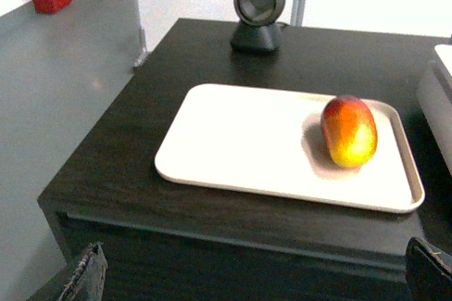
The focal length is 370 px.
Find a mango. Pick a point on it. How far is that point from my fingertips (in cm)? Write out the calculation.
Where the fingertips would meet: at (251, 256), depth ≈ 10.0 cm
Mango: at (349, 130), depth ≈ 42.2 cm
Forward = object depth - fingertip depth = 42.2 - 10.0 = 32.2 cm
Right of the fingertips ≈ 14.0 cm
Down from the fingertips ≈ -7.0 cm
Straight-line distance = sqrt(forward^2 + right^2 + down^2) = sqrt(32.2^2 + 14.0^2 + (-7.0)^2) = 35.8 cm
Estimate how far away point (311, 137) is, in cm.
49.0
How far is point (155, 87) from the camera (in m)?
0.595
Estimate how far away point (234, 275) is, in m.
0.413
